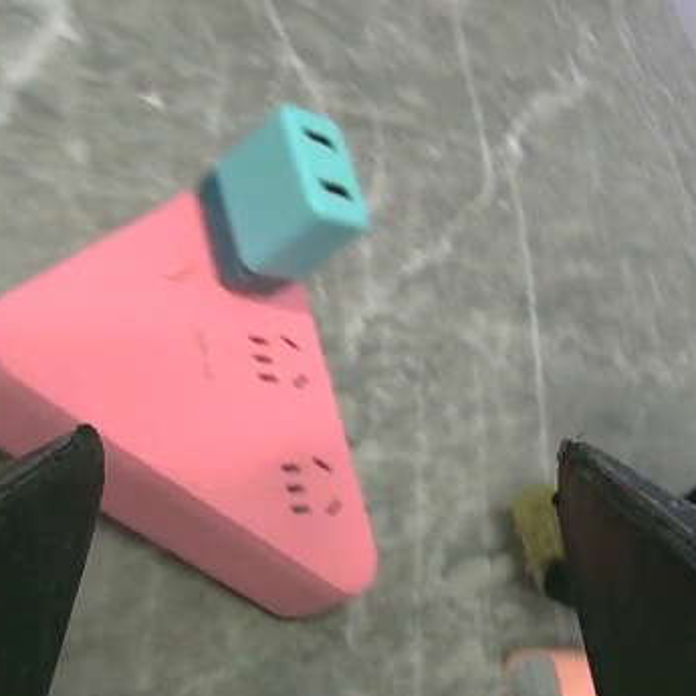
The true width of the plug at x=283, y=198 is 5 cm.
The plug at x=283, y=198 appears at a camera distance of 23 cm.
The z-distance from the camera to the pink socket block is 22 cm.
